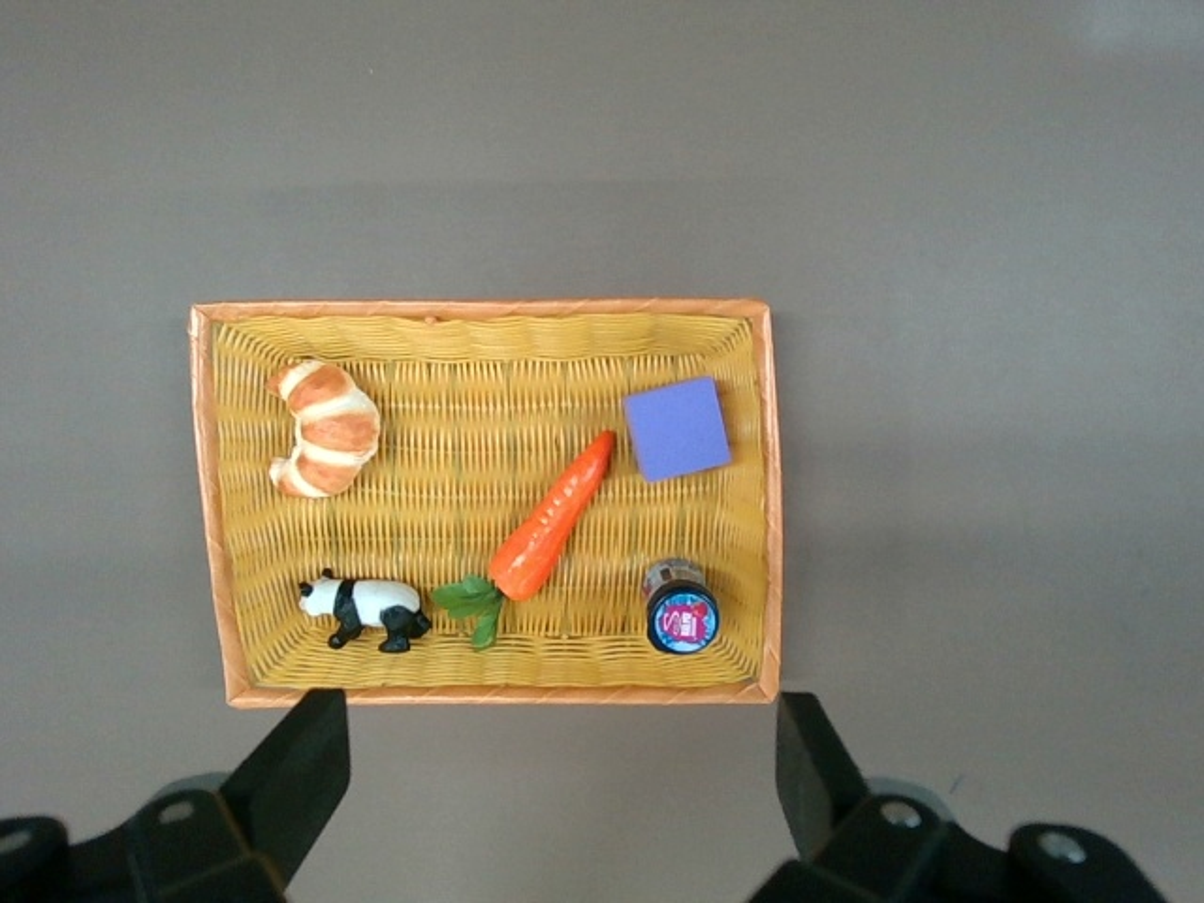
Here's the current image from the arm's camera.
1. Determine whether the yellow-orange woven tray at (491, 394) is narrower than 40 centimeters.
yes
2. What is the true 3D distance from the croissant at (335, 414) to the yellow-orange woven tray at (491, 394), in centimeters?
The distance is about 11.4 centimeters.
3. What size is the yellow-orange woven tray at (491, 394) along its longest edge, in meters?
Estimated 0.397 meters.
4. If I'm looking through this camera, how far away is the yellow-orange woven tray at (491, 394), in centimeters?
Maybe 55.4 centimeters.
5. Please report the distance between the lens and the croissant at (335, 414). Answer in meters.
Around 0.505 meters.
